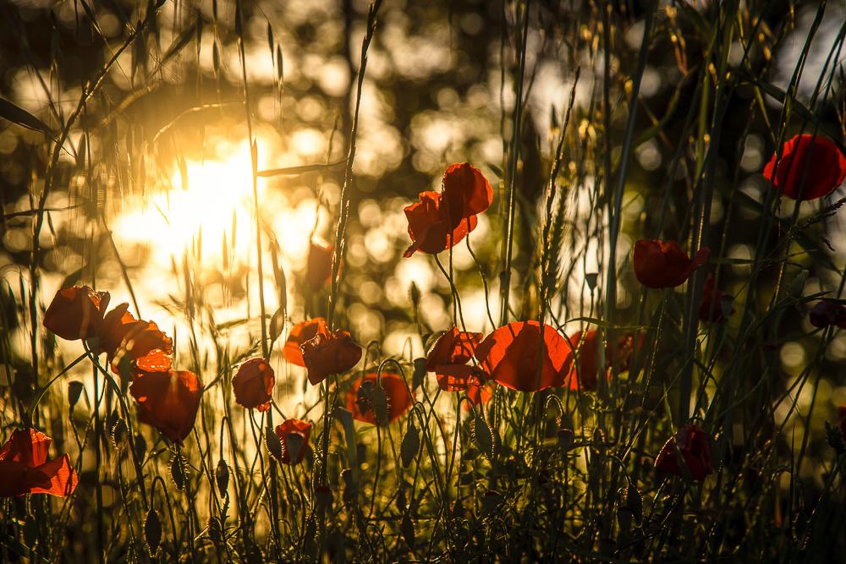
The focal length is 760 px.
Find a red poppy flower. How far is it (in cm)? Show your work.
Position in the image: (525, 357)
Edge pixels: (475, 351), (571, 361)
Span in the image = √((571 − 475)² + (361 − 351)²) = 97 px
Physical span ≈ 7.0 cm
Depth = focal length × physical span / span in the image = 760 × 7.0 / 97 = 54.8 cm
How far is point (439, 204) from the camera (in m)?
0.586
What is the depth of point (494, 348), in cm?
55.6
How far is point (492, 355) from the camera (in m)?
0.556
